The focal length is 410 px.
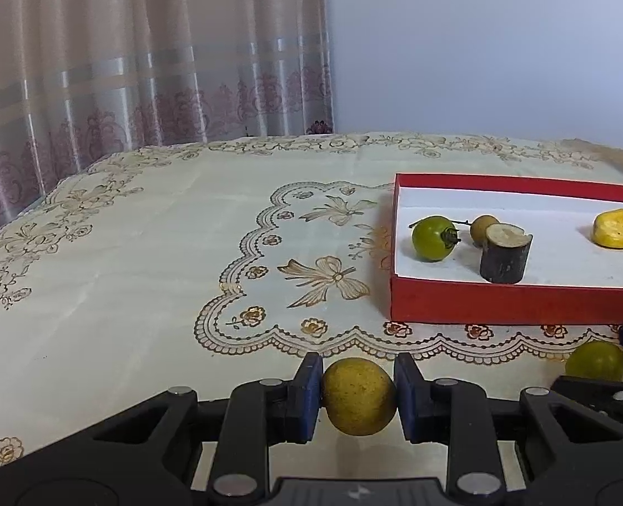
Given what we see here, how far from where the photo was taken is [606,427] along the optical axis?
0.065m

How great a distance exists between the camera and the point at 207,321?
0.276 meters

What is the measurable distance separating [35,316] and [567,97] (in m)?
1.301

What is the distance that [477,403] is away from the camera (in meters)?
0.084

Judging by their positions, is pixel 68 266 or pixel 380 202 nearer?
pixel 68 266

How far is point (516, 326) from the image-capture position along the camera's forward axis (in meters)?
0.242

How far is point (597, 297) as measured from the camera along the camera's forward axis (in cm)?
21.4

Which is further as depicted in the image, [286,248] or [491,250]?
[286,248]

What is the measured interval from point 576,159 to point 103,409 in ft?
2.166

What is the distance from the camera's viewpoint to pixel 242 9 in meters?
1.006

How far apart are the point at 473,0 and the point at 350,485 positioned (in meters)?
1.281

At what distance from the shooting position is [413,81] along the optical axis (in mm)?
1192

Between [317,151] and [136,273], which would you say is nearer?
[136,273]

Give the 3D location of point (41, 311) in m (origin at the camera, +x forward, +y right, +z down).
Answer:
(0.296, -0.231, 0.047)

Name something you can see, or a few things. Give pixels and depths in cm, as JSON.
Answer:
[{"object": "small yellowish round fruit", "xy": [358, 397], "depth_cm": 11.9}, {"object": "tabletop", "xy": [139, 255], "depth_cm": 36.3}]

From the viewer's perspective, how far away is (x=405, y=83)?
1209 mm

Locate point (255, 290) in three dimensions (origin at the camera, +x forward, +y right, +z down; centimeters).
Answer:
(30.2, -4.1, 2.7)

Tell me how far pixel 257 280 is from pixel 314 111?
3.858 feet
